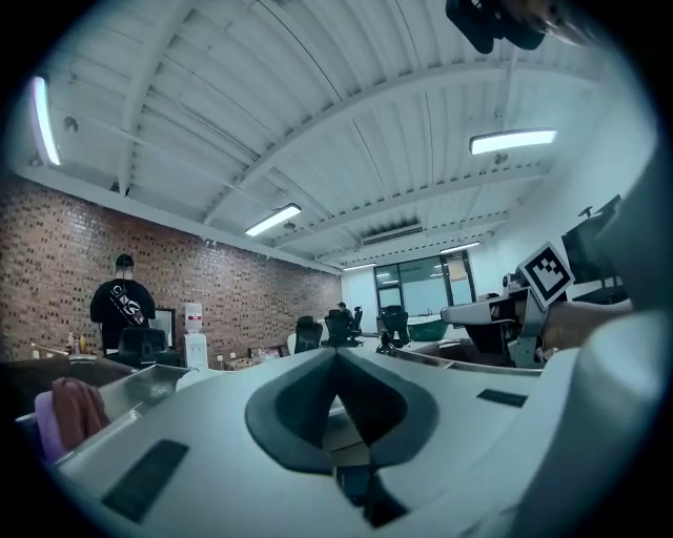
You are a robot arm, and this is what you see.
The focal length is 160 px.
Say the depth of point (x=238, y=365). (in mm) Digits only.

2575

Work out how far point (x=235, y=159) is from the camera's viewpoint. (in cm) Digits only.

178

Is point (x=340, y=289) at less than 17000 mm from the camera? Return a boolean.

True

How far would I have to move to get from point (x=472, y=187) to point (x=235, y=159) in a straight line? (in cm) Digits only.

399

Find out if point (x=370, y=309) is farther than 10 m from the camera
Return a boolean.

False

